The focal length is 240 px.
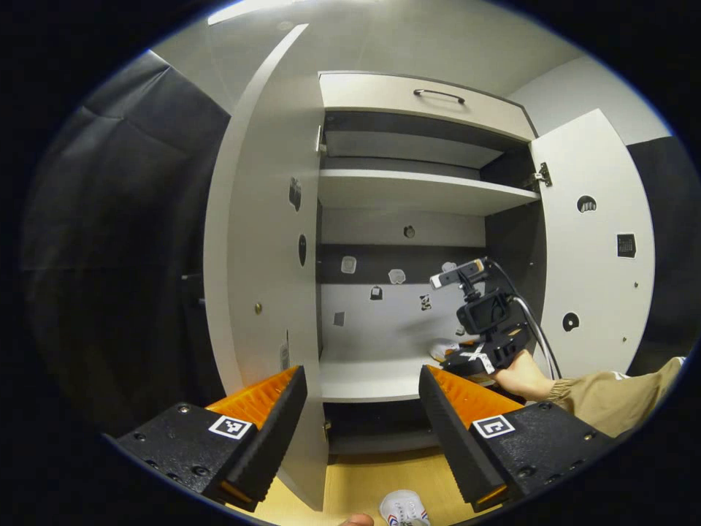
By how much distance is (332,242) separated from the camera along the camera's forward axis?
0.60 meters

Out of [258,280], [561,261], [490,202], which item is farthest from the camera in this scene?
[490,202]

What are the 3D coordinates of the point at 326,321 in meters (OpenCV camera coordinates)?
(-0.067, 0.178, 0.611)

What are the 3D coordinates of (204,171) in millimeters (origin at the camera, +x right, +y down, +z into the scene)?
(-535, -377, 669)

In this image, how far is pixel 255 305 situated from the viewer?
125 mm

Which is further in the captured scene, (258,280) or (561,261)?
(561,261)

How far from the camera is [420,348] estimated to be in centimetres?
60.0

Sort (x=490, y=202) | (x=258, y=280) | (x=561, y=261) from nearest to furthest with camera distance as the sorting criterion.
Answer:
(x=258, y=280), (x=561, y=261), (x=490, y=202)

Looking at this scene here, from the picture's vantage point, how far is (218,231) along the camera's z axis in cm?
9.3

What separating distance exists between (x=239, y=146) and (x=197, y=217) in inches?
29.13

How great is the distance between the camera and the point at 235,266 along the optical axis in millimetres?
102

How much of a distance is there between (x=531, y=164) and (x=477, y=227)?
0.886 feet

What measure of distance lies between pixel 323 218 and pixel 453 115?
430mm

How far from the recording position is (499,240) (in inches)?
21.11

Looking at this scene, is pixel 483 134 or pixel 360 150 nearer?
pixel 483 134

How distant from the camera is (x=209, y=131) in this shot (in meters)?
0.65

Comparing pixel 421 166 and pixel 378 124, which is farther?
pixel 421 166

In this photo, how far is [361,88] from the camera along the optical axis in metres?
0.36

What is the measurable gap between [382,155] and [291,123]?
1.507ft

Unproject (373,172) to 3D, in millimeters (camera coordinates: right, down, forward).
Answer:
(37, -171, 363)

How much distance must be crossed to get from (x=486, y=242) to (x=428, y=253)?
0.629 feet

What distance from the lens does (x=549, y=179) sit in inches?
12.57

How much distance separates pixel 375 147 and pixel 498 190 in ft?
1.05
